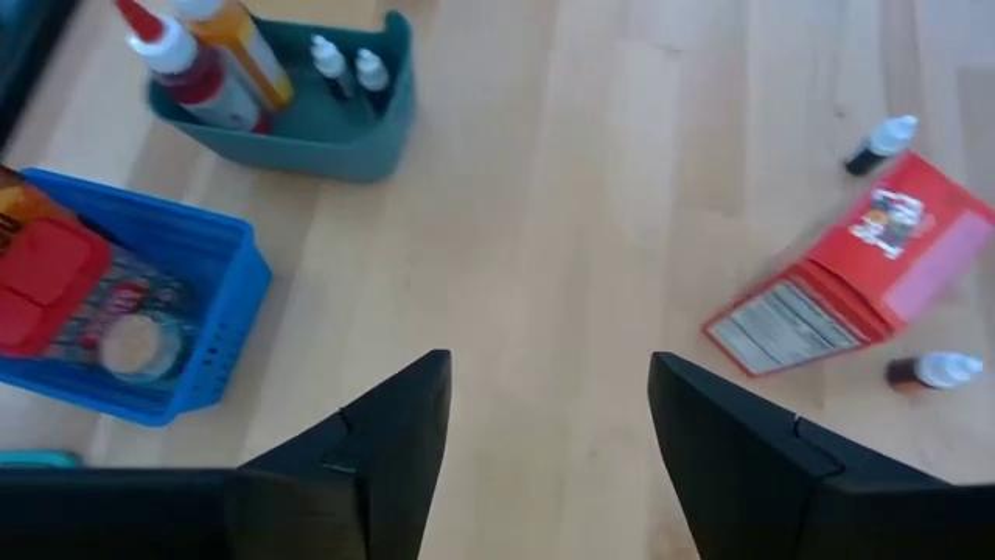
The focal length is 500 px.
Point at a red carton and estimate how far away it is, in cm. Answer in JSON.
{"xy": [851, 290], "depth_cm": 18.4}
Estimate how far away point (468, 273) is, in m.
0.321
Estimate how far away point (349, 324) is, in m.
0.314
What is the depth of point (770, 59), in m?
0.358
